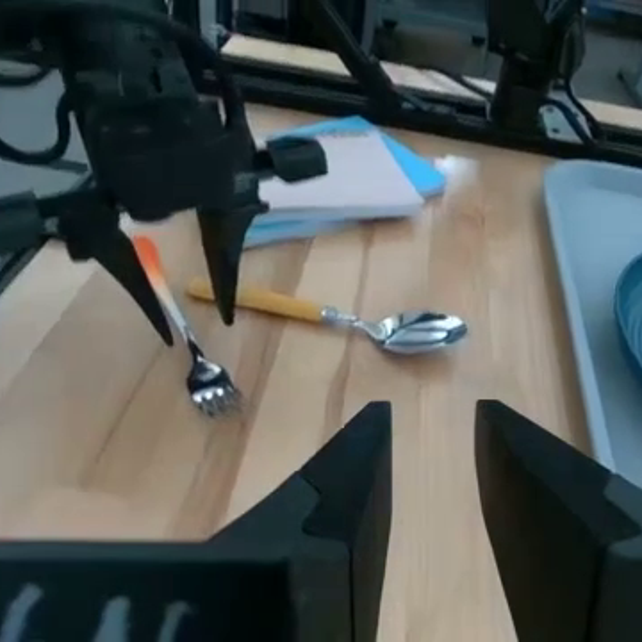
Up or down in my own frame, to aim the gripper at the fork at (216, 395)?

For pointing at the fork at (216, 395), the required vertical shift in the tool frame is down.

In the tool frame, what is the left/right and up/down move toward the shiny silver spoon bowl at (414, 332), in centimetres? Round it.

You'd move 1 cm to the right and 8 cm down.

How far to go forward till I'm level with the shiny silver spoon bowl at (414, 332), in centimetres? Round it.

Estimated 25 cm.

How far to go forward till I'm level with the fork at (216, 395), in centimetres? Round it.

Estimated 19 cm.

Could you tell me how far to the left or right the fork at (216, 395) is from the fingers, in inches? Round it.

Probably 4 in to the left.

